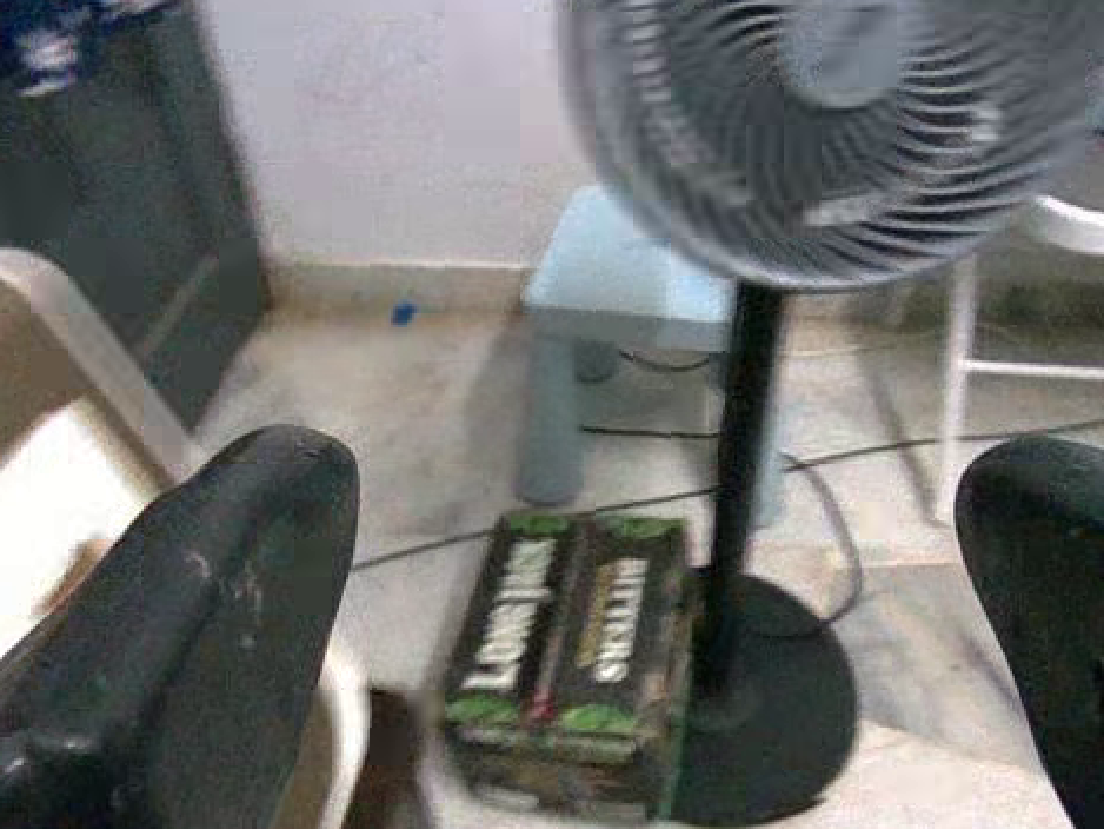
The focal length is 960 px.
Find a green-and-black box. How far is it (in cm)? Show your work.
Location: (570, 653)
Opposite edges: (548, 811), (588, 512)
Size in pixels = √((588 − 548)² + (811 − 512)²) = 302 px
Actual size ≈ 26.0 cm
Depth = focal length × actual size ÷ size in pixels = 960 × 26.0 ÷ 302 = 82.6 cm
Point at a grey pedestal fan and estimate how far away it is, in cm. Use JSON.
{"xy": [853, 62], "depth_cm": 43.5}
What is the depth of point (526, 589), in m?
0.843
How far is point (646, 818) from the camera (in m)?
0.811
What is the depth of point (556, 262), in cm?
101.2
